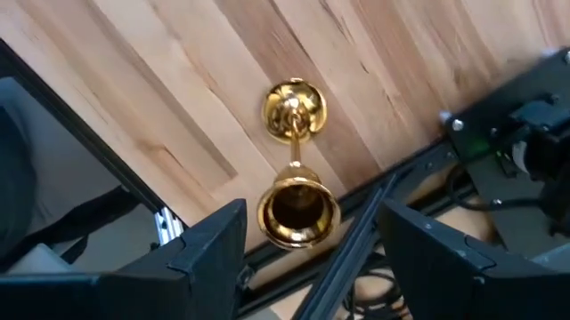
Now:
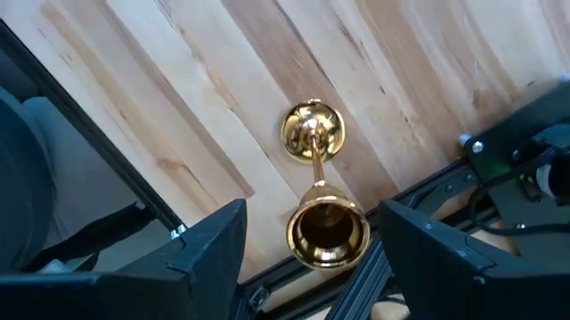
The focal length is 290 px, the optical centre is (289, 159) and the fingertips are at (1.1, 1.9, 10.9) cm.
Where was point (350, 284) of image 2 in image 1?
[330, 265]
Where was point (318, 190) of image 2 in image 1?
[292, 170]
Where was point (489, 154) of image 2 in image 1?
[469, 131]
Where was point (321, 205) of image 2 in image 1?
[294, 186]
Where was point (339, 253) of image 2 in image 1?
[310, 234]
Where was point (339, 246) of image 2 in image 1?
[310, 227]
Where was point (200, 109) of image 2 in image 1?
[178, 88]
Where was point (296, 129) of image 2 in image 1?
[277, 108]
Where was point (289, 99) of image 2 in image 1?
[269, 77]
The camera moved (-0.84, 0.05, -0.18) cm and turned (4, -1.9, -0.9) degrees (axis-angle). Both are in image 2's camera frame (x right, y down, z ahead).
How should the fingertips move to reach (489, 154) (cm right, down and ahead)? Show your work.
Same point in image 1: (469, 131)
Lens distortion: small
With the camera's turn undone = (469, 131) rotated by (-4, 1.9, 0.9) degrees = (482, 154)
Shift in x = 482 - 489 = -7 px, too small to triangulate
Depth ≈ 27.2 cm
Right of the camera ≈ 19.0 cm
Down from the camera ≈ -0.5 cm
Offset = (right, down, depth) - fingertips = (19.0, -0.5, 27.2) - (1.1, 1.9, 10.9) = (17.9, -2.4, 16.3) cm
Would closing now pinch that exact spot? no
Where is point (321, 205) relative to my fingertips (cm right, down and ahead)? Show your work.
Same point in image 1: (294, 186)
Lens distortion: small
With the camera's turn undone = (294, 186) rotated by (-4, 1.9, 0.9) degrees = (303, 207)
Shift in x = 303 - 321 = -18 px
Pixels from centre = 303 - 289 = 14 px
Depth = (focal length * move right - pixels from centre * move ahead) / shift = (290 * (-0.84) - 14 * (-0.18)) / (-18) = (-243.6 - (-2.52)) / (-18) = -241.08 / (-18) = 13.4 cm
Right of the camera = (x - centre x) * depth / focal length = (321 - 289) * 13.4 / 290 = 1.5 cm
Down from the camera = (y - centre y) * depth / focal length = (205 - 159) * 13.4 / 290 = 2.1 cm
Offset = (right, down, depth) - fingertips = (1.5, 2.1, 13.4) - (1.1, 1.9, 10.9) = (0.4, 0.2, 2.5) cm
Would closing now pinch that exact spot? no
